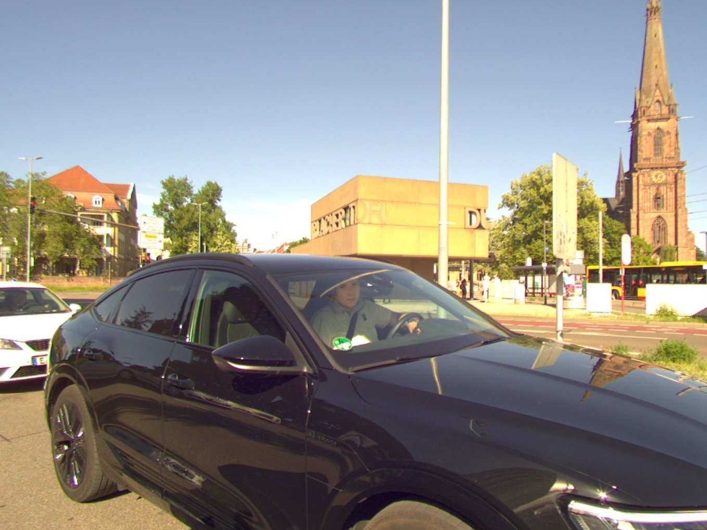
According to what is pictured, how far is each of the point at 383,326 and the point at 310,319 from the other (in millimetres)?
545

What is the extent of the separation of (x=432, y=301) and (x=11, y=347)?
6.05 m

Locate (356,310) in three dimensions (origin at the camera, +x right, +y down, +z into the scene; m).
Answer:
(0.03, 0.30, 3.49)

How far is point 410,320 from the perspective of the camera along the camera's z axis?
3.69 meters

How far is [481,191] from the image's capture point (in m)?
34.0

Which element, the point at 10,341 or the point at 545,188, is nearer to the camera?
the point at 10,341

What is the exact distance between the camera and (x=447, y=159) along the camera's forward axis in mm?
9719

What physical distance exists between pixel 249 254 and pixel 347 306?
734mm

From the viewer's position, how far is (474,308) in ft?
10.4

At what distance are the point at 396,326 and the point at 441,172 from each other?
22.1ft

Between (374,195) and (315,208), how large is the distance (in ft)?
36.2

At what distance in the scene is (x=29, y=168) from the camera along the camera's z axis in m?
49.5

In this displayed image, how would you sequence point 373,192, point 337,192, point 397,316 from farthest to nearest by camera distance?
point 337,192 → point 373,192 → point 397,316

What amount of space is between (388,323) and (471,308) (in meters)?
0.68

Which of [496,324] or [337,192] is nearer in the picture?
[496,324]

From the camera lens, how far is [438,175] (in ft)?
32.0

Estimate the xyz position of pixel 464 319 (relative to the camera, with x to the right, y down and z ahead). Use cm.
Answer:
(64, 31, 298)

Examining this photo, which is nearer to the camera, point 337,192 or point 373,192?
point 373,192

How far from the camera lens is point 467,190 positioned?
3359 centimetres

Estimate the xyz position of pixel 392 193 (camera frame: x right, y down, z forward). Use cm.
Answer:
(248, -428, 3199)

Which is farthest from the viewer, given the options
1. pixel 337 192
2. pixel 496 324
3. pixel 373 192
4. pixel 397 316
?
pixel 337 192

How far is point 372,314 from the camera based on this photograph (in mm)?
3569

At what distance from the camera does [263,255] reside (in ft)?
10.2
